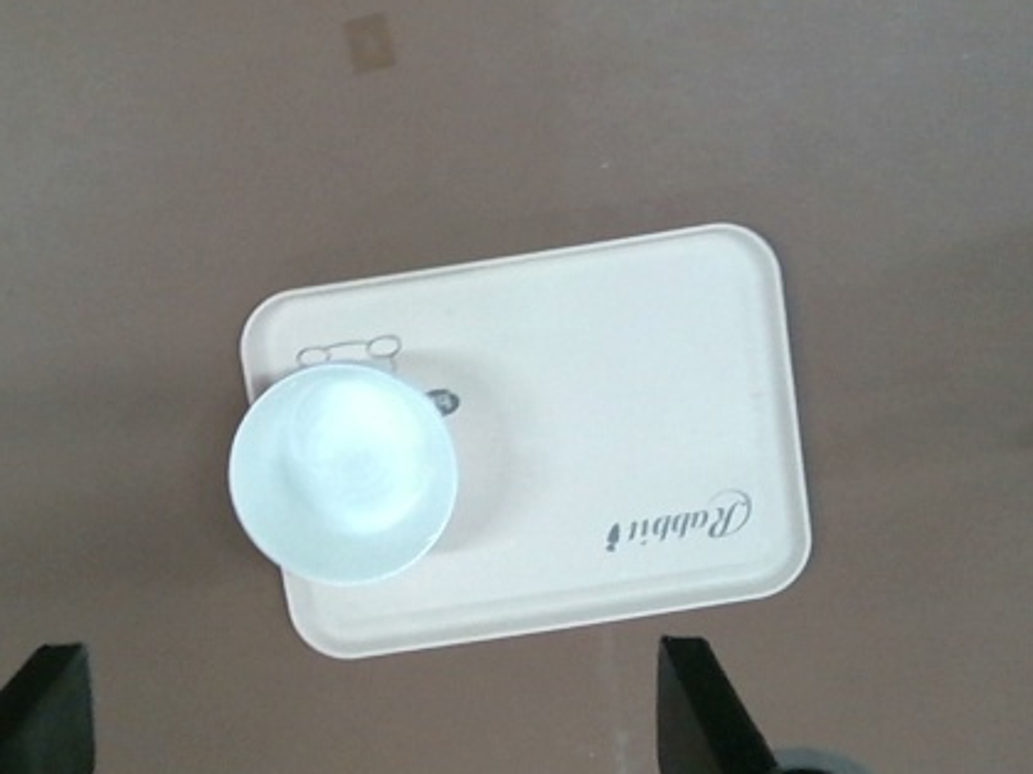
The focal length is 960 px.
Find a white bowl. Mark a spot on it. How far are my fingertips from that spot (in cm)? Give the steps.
Where the fingertips would meet: pixel (379, 657), depth ≈ 16.4 cm
White bowl: pixel (341, 459), depth ≈ 53.7 cm
Ahead = object depth - fingertip depth = 53.7 - 16.4 = 37.3 cm
Right of the fingertips ≈ -4.4 cm
Down from the fingertips ≈ 2.9 cm
Distance = √(ahead² + right² + down²) = √(37.3² + (-4.4)² + 2.9²) = 37.7 cm
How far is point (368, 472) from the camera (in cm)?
53.7
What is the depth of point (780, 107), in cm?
52.9
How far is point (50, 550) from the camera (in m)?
0.56
